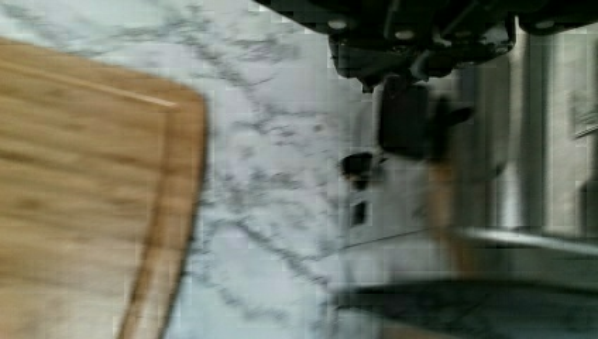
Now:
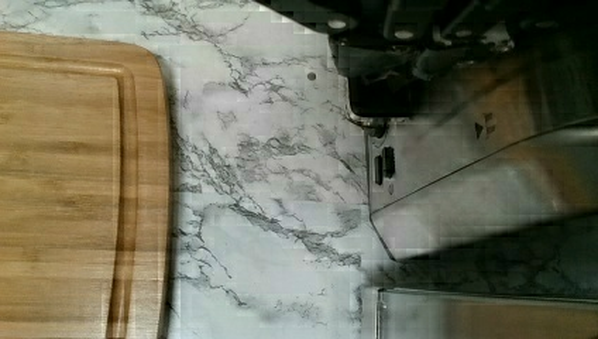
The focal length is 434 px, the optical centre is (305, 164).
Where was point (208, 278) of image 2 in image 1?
[209, 277]
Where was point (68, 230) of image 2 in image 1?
[113, 223]
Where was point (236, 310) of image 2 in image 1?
[226, 305]
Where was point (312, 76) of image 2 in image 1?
[317, 129]
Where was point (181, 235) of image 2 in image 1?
[195, 240]
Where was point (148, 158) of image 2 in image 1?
[182, 177]
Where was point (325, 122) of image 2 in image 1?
[320, 167]
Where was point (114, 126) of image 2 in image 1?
[160, 148]
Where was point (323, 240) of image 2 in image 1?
[303, 261]
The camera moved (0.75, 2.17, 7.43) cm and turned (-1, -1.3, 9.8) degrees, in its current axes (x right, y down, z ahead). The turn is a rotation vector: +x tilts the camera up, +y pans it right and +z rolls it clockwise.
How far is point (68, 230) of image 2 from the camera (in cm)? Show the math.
Same point in image 1: (113, 223)
Lens distortion: small
With the camera's turn undone = (113, 223) rotated by (1, 1.3, -9.8) degrees = (137, 245)
Shift in x = 137 - 68 = 69 px
Pixels from centre = 137 - 305 = -168 px
Depth = (focal length * move right - pixels from centre * move ahead) / shift = (434 * 0.75 - (-168) * 7.43) / 69 = (325.5 - (-1248.24)) / 69 = 1573.74 / 69 = 22.8 cm
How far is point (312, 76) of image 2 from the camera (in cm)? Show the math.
Same point in image 1: (317, 129)
Lens distortion: small
With the camera's turn undone = (317, 129) rotated by (1, 1.3, -9.8) degrees = (320, 119)
Shift in y = 119 - 76 = 43 px
Pixels from centre = 119 - 164 = -45 px
Depth = (focal length * move down - pixels from centre * move ahead) / shift = (434 * 2.17 - (-45) * 7.43) / 43 = (941.78 - (-334.35)) / 43 = 1276.13 / 43 = 29.7 cm
